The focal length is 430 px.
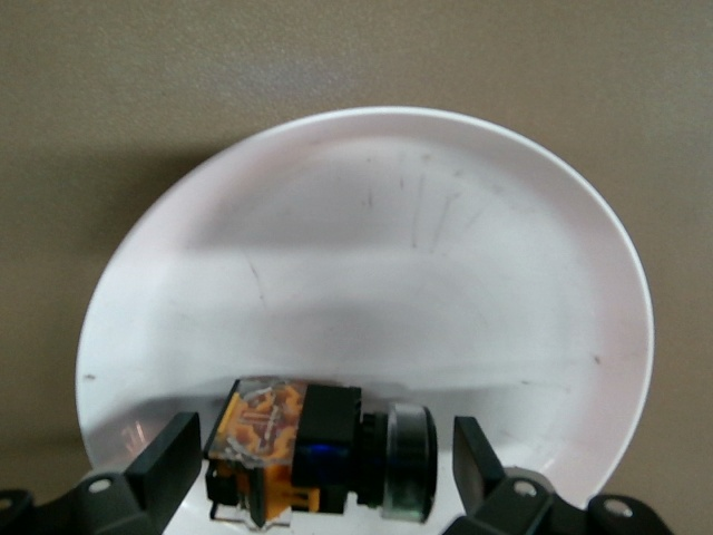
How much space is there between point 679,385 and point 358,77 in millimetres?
174

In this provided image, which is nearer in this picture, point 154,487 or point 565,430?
point 154,487

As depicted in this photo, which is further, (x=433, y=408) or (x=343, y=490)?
(x=433, y=408)

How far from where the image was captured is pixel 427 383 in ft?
0.517

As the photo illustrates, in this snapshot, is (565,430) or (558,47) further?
(565,430)

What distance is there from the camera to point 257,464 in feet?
0.389

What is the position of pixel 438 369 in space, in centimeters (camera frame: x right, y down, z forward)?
(2.9, 3.6, 15.6)

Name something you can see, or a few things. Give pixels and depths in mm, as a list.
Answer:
- orange switch (319,451): 122 mm

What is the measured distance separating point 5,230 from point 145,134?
0.169ft

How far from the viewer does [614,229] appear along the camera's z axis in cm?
12.6

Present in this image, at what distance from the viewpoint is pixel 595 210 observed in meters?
0.125

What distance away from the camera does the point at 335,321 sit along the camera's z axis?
0.478 feet

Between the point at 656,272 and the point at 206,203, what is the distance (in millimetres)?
157

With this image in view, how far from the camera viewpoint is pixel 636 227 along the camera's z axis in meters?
0.150

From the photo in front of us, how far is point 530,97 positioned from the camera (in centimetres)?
13.2

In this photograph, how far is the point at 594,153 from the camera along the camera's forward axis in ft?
0.460

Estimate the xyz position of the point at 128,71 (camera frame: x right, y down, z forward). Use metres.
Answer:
(-0.064, -0.054, 0.118)

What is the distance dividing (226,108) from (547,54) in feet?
0.318
